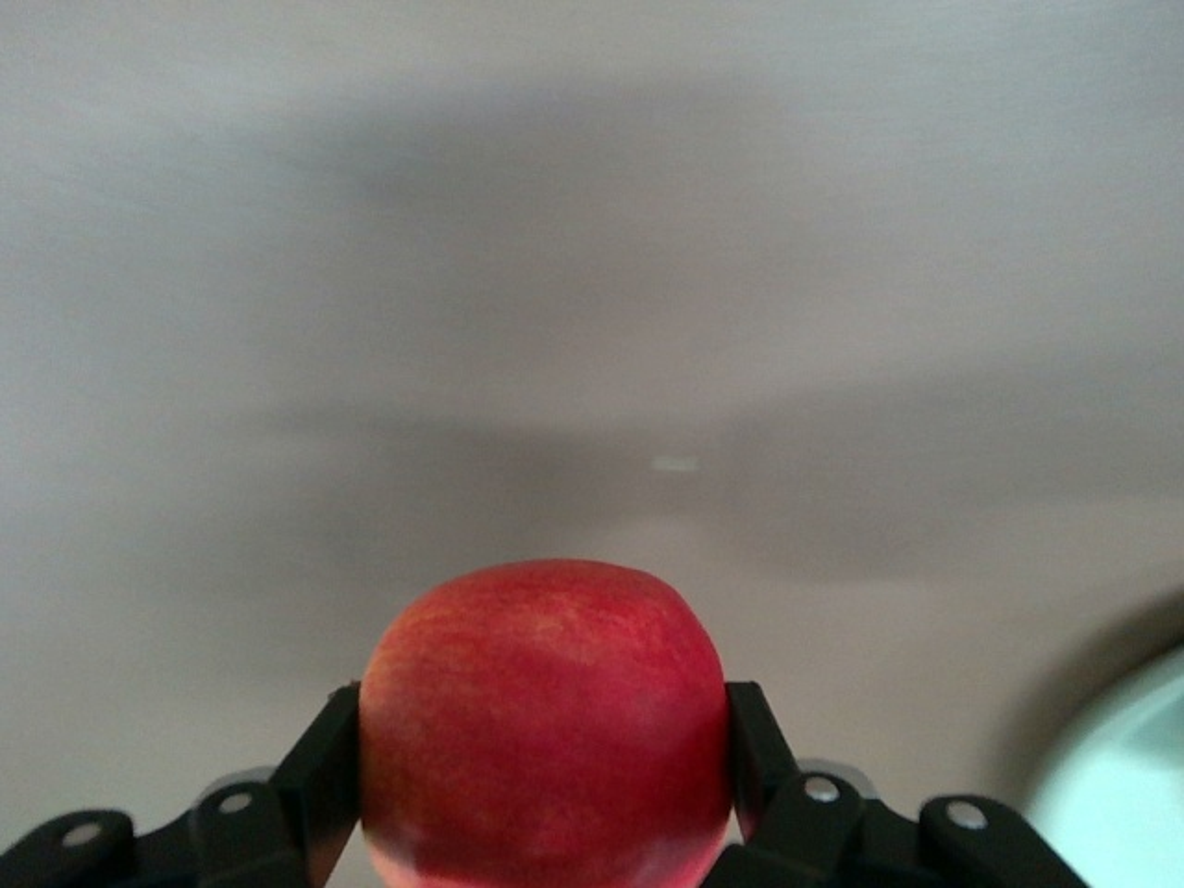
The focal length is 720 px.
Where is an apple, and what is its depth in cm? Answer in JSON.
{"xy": [544, 707], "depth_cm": 12.1}
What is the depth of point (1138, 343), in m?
0.211
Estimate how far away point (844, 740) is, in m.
0.296
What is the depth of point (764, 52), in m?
0.192
